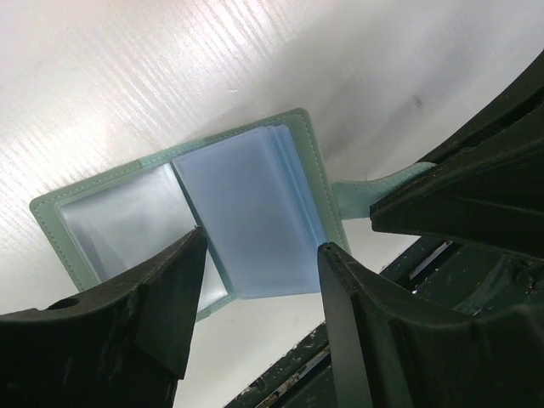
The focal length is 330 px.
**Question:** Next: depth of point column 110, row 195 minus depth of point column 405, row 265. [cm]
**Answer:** -8.2 cm

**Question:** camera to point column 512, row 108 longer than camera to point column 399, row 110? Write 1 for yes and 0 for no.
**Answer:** 0

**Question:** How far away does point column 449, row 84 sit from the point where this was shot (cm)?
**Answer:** 22.9 cm

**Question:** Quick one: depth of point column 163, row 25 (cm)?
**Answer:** 17.4 cm

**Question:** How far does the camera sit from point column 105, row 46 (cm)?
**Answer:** 16.9 cm

